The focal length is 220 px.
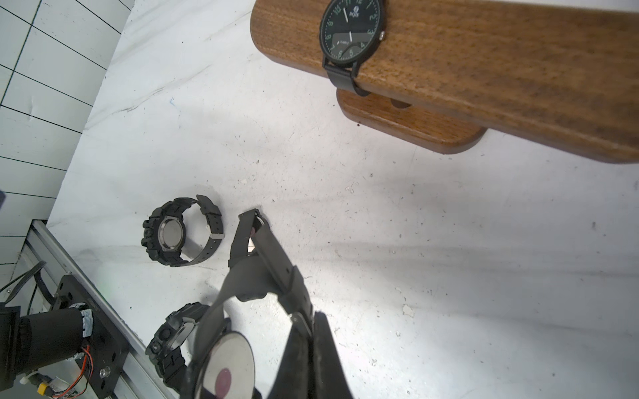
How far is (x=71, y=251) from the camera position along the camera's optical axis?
394mm

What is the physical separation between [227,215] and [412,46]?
0.231 metres

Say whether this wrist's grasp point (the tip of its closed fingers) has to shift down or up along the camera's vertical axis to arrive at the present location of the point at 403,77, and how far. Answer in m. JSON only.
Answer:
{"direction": "up", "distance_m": 0.116}

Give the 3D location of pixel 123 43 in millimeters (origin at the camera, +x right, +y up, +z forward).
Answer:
(-368, 287, 443)

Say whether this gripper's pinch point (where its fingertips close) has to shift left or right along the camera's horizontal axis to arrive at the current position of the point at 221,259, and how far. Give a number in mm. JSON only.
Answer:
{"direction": "left", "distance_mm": 103}

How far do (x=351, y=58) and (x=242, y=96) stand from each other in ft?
0.631

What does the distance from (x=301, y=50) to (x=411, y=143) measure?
11.5cm

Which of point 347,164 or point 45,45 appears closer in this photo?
point 347,164

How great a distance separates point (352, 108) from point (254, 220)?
141 millimetres

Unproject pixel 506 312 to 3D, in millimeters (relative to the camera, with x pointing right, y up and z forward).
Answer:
(135, -73, 154)

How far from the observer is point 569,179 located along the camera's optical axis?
5.97 inches

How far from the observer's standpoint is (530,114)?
104mm

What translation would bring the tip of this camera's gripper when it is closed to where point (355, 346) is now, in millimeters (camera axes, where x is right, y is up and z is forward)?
(38, -64, 92)

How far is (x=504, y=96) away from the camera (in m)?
0.108

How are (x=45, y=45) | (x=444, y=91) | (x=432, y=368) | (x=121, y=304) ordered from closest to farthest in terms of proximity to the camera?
1. (x=444, y=91)
2. (x=432, y=368)
3. (x=121, y=304)
4. (x=45, y=45)

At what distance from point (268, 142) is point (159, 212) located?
0.467ft

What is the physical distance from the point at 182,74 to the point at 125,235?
0.244 meters

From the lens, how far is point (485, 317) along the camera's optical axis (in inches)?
6.21

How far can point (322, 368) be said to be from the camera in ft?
0.217

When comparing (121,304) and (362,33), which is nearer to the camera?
(362,33)

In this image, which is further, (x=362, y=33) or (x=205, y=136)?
(x=205, y=136)

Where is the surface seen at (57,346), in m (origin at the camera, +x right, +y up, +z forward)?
(-0.309, -0.169, 0.274)

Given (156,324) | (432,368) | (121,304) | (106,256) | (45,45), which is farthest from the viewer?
(45,45)

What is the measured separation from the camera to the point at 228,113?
0.292m

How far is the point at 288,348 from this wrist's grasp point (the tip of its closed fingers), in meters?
0.023

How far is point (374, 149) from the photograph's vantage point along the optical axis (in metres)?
0.208

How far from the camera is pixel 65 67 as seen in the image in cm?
43.2
